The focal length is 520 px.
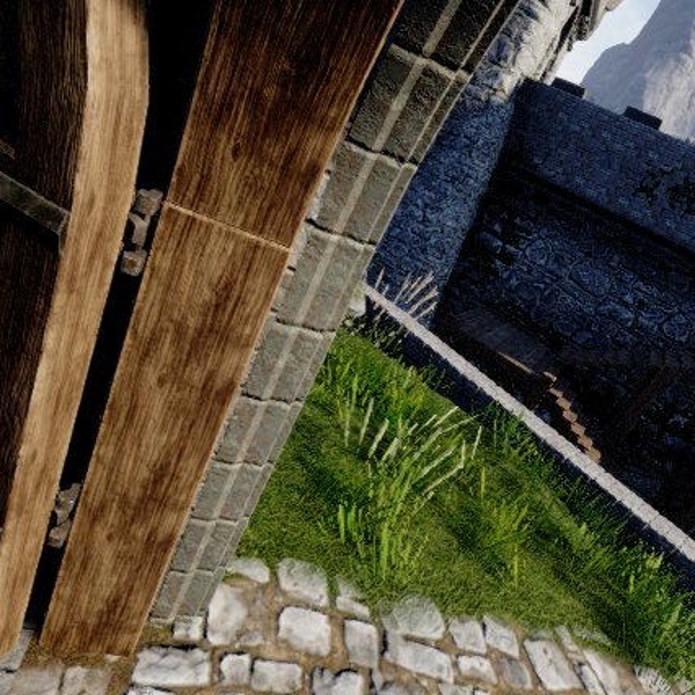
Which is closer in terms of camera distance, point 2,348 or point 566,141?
point 2,348

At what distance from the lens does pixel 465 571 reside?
4.04 m

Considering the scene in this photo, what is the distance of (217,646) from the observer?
9.12ft

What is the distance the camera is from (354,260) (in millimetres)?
1942

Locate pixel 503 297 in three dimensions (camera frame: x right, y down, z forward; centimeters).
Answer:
(572, -183, 1882)

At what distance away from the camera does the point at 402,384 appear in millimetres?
6558

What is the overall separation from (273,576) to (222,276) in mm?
2265

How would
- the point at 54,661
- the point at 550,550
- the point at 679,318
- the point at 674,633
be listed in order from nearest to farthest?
the point at 54,661
the point at 674,633
the point at 550,550
the point at 679,318

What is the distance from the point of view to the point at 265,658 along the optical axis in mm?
2823

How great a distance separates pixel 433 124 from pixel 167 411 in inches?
53.7

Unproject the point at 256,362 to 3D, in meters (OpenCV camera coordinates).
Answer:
(-0.35, 0.06, 2.07)

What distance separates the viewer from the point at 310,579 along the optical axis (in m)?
3.36

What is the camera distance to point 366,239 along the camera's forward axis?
1900 millimetres

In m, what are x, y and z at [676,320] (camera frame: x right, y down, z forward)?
(10.44, -0.87, 16.17)

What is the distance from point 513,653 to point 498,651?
0.12m

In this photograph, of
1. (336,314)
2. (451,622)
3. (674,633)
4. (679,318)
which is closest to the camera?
(336,314)

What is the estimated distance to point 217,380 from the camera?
1.89 meters

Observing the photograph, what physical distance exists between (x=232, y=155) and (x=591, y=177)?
57.5 feet

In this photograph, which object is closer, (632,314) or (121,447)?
(121,447)

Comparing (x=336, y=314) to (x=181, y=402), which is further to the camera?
(x=336, y=314)

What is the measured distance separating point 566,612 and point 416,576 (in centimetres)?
135

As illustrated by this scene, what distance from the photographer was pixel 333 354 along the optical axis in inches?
239

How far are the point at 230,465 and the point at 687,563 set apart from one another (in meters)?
5.87
